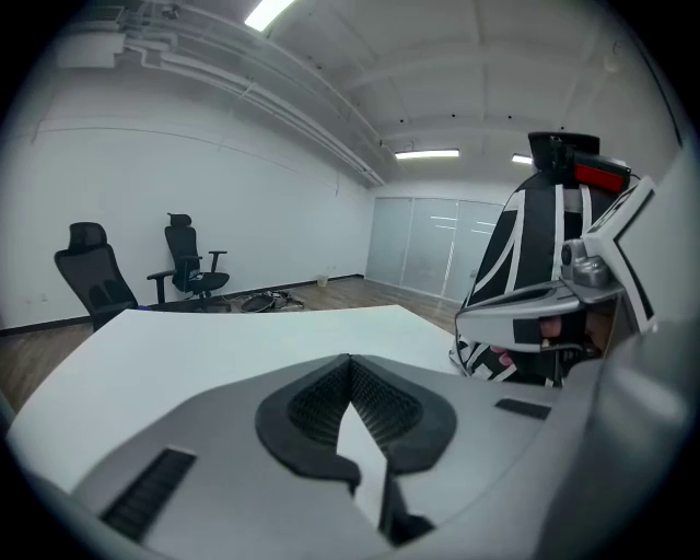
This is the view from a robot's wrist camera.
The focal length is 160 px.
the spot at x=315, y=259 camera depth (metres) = 3.6
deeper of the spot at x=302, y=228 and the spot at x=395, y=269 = spot at x=395, y=269
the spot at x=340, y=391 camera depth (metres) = 0.1
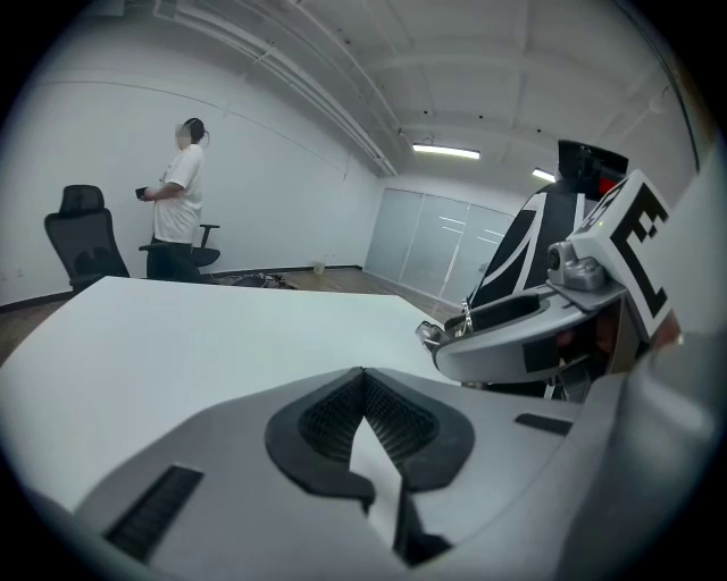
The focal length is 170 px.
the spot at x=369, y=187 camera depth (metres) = 4.3
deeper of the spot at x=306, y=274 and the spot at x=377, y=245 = spot at x=377, y=245
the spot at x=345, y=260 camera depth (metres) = 4.6
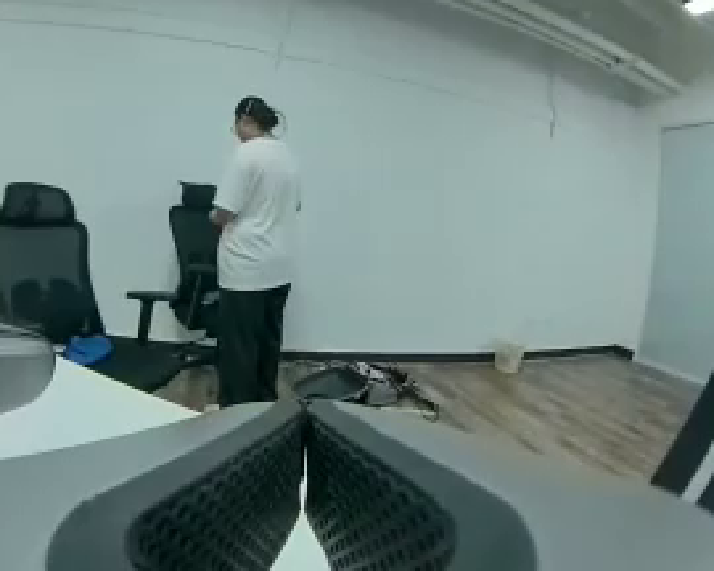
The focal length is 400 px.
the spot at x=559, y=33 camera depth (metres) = 2.8
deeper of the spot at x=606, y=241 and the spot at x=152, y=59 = spot at x=606, y=241
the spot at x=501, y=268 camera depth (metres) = 3.4
